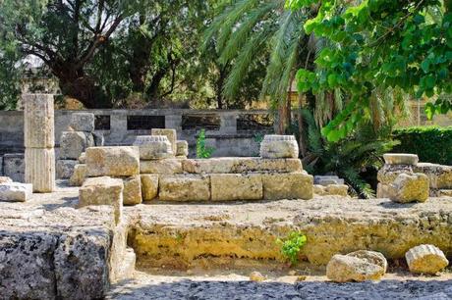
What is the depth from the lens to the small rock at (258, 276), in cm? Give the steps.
Edges: (249, 275), (265, 278)
Real size parallel to the image plane ≈ 19.3 cm
Apparent size = √((265 - 249)² + (278 - 275)²) = 16 px
Focal length ≈ 560 px
Depth = focal length · real size / apparent size = 560 · 19.3 / 16 = 675.5 cm
